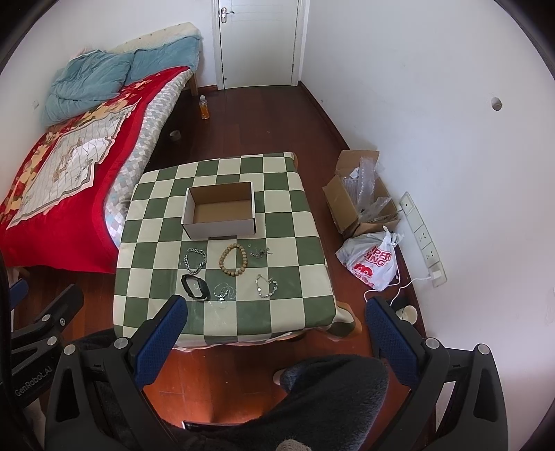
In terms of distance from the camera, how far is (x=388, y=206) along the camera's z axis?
92.0 cm

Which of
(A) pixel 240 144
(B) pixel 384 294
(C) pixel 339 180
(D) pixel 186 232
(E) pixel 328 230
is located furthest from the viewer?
(A) pixel 240 144

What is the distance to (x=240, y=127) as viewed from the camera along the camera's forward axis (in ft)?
4.99

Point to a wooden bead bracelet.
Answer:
[234, 259]

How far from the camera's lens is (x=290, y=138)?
1463mm

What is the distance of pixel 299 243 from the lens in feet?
1.76

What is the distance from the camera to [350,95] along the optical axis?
1125mm

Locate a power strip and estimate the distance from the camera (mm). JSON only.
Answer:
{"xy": [421, 239], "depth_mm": 767}

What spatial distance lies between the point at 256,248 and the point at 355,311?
0.62 meters

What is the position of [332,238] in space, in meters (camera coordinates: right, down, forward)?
(0.288, 0.013, 1.061)

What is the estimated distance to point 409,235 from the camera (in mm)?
853

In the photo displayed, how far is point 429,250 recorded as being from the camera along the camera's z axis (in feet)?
2.37

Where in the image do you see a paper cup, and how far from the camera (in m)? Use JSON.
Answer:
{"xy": [409, 314], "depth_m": 0.748}

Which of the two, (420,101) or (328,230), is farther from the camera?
(328,230)

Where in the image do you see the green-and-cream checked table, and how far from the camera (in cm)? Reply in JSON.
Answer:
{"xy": [295, 278], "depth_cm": 48.9}

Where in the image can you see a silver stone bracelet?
[266,286]

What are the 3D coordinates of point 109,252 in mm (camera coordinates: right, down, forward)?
(-593, 59, 589)

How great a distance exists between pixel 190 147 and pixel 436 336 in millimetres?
1852

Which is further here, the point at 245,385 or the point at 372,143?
the point at 372,143

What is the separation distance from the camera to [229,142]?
1.42 meters

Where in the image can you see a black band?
(195, 287)

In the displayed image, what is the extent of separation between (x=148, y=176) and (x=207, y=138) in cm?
96.6

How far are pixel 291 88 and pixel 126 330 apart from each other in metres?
2.56
